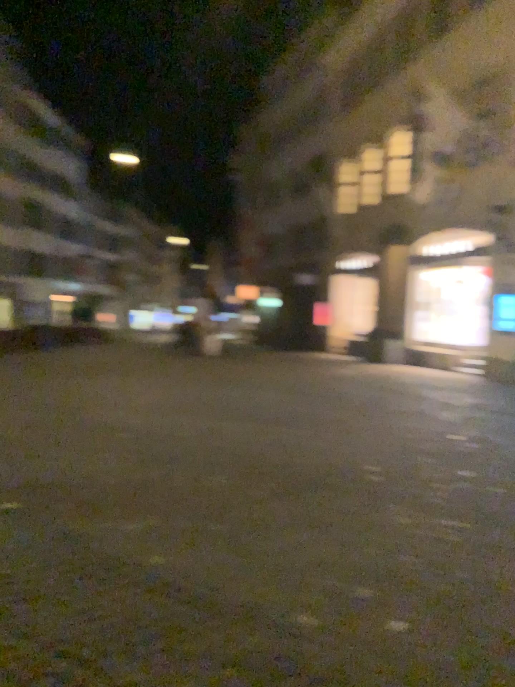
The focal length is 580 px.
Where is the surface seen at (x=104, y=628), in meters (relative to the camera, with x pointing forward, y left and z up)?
(2.72, 0.71, -1.37)

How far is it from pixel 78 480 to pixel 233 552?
1845 millimetres

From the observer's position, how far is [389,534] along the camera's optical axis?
3865 millimetres

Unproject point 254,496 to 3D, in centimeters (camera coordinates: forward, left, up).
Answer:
(454, 1, -125)

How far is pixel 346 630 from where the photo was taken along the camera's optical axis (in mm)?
2736

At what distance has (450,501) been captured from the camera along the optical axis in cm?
449

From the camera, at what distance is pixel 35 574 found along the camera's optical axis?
10.7 ft

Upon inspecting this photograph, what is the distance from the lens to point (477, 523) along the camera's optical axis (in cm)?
407

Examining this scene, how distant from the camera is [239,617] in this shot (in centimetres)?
283

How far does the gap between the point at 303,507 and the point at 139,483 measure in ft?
4.54

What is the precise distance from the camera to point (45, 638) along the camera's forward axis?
2.64 m

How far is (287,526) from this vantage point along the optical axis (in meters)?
3.97

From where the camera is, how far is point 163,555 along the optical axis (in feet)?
11.5

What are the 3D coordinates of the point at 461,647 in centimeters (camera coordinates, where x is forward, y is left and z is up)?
(264, -93, -141)
